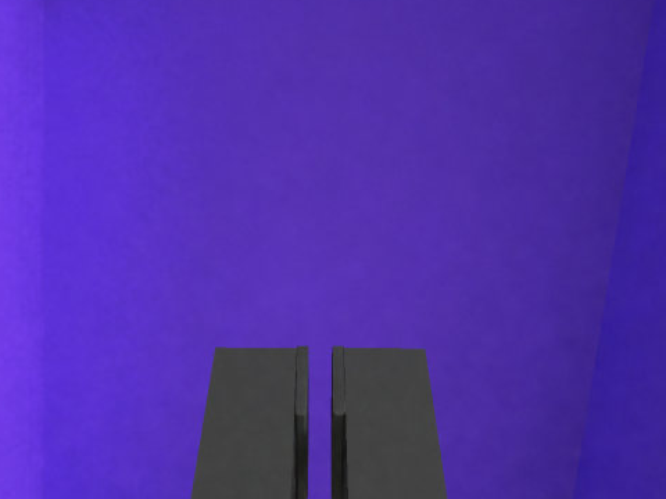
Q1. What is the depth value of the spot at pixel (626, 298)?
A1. Approximately 227 mm

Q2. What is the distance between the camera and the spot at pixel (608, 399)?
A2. Approximately 235 mm

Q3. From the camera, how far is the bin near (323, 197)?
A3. Approximately 246 mm

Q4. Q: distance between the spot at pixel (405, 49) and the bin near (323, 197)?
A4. Approximately 46 mm

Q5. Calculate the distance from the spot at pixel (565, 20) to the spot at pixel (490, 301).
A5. Approximately 79 mm

